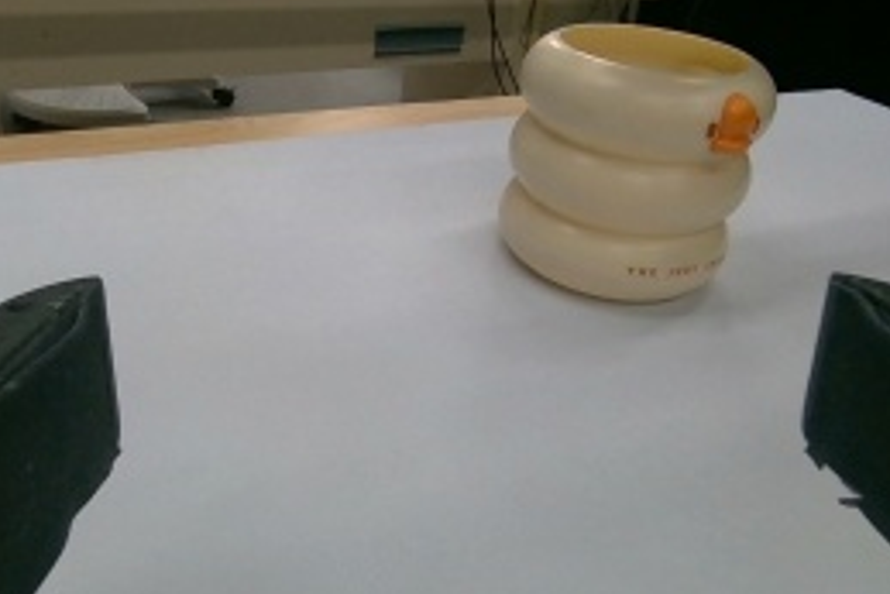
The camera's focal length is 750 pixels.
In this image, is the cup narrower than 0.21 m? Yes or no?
yes
